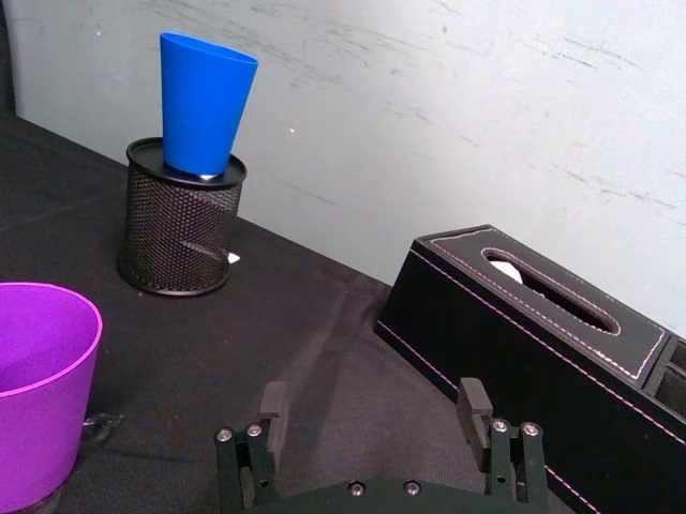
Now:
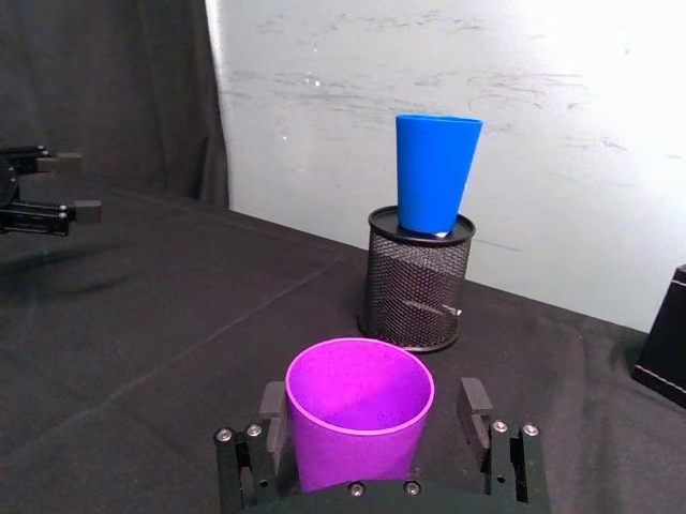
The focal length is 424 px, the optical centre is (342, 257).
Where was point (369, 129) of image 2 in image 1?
hidden
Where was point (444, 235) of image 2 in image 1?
[210, 177]
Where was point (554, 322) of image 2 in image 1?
[327, 276]
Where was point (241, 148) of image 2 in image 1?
[40, 32]
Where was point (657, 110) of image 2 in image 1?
[459, 93]
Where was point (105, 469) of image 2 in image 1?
out of view
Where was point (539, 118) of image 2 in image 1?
[365, 76]
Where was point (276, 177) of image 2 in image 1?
[86, 79]
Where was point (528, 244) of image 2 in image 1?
[342, 199]
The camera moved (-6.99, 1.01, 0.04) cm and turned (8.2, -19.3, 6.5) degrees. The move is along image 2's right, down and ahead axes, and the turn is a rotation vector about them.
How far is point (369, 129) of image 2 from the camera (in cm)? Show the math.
In image 1: hidden, so can't triangulate
Depth: about 79.5 cm
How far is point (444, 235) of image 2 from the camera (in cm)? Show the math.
In image 1: (210, 177)
Lens distortion: small
Without the rotation = (210, 177) rotated by (-8.2, 19.3, -6.5) degrees = (353, 248)
Parallax in x = 353 - 444 = -91 px
Pixels from centre = 353 - 342 = 11 px
Depth = (focal length * move right - pixels from centre * move ahead) / parallax = (424 * (-6.99) - 11 * 0.04) / (-91) = (-2963.76 - 0.44) / (-91) = -2964.2 / (-91) = 32.6 cm
